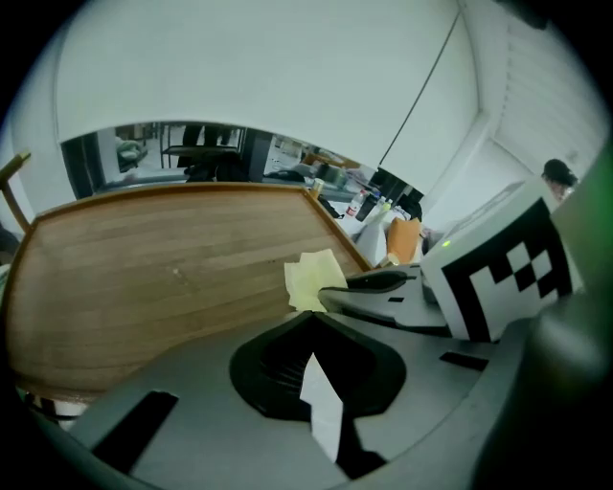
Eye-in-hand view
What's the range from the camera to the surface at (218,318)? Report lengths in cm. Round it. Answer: 12 cm.
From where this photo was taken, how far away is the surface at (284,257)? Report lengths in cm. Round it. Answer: 20 cm.
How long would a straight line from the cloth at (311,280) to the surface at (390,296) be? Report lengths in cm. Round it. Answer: 9 cm.
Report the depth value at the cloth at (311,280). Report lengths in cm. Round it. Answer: 16 cm.
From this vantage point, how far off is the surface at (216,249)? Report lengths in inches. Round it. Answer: 6 in.
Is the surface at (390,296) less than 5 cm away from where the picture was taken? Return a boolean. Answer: False
